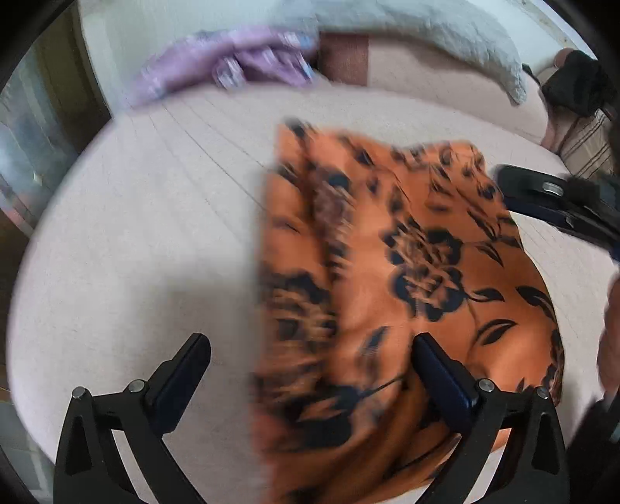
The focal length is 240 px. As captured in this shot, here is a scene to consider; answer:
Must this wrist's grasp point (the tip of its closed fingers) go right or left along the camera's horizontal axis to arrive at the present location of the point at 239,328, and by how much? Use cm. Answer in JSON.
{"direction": "left", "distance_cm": 4.8}

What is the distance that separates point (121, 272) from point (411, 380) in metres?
0.24

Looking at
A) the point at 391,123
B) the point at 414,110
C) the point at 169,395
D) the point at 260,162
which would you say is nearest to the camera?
the point at 169,395

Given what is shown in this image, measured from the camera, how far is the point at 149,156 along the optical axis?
0.854ft

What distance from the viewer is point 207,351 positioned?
0.10 metres

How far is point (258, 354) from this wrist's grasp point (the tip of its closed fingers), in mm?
44

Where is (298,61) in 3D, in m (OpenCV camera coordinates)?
(-0.021, -0.387, 0.325)

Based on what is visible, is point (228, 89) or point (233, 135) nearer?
point (233, 135)

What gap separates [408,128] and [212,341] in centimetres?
38.5

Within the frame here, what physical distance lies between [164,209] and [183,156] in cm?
9.5

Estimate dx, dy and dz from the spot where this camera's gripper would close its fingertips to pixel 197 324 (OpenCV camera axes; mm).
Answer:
(-80, 7, 23)

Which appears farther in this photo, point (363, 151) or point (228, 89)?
point (228, 89)

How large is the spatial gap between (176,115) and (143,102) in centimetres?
14.8

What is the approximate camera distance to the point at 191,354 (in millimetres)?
87

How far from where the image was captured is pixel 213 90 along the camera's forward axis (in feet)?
1.15

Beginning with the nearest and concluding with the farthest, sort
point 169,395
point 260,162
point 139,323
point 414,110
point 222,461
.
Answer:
point 169,395, point 222,461, point 139,323, point 260,162, point 414,110

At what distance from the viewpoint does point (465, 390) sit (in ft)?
0.20

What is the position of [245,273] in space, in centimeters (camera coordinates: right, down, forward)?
(-4.9, 0.5, 17.6)

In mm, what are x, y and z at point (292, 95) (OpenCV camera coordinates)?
(-30, -300, 341)

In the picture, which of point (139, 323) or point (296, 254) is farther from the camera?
point (139, 323)

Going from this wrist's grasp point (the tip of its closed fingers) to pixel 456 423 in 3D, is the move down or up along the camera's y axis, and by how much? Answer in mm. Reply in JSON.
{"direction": "down", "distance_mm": 22}

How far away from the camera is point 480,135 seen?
0.34 m

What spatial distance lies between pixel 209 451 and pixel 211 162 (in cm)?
28.0

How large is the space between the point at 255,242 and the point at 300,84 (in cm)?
35.9

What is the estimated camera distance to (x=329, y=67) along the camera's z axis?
39.7 cm

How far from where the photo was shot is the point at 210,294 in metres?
0.17

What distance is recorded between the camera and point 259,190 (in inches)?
8.64
